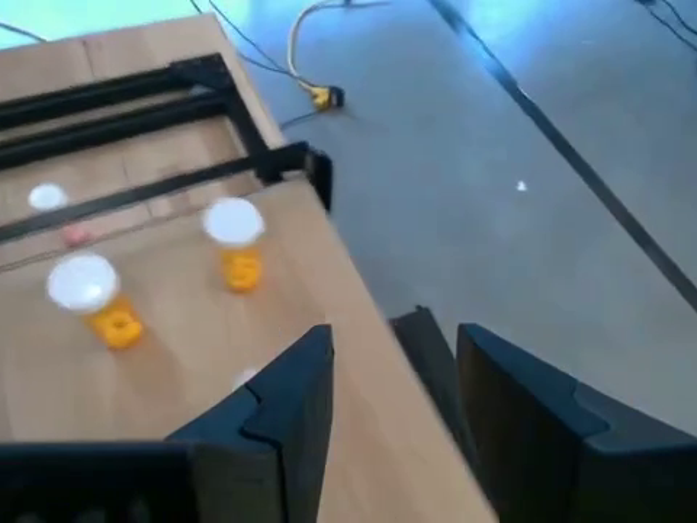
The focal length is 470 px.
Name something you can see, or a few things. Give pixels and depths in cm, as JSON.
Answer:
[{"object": "orange bottles", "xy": [235, 247], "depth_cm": 22.8}]

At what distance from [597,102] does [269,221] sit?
6.750 ft

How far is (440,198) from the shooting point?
1591mm

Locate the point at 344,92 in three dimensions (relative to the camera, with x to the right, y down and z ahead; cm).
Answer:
(-1.3, -64.6, 179.5)

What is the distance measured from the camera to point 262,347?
257 millimetres

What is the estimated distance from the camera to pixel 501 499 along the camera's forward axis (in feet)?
0.27

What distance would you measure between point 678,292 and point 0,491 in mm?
1843

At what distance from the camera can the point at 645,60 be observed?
2.11 metres

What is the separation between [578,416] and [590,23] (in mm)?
2675

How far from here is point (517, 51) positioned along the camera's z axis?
2.03 meters

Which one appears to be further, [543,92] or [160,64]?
[543,92]

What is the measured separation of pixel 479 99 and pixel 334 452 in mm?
1858

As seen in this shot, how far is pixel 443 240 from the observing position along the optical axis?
1.51 metres

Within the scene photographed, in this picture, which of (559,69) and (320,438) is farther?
(559,69)

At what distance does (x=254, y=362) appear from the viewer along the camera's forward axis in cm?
25.3

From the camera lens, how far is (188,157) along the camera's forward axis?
0.50 meters

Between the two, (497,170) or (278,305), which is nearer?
(278,305)

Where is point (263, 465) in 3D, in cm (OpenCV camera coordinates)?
(-1.0, 2.3, 5.3)
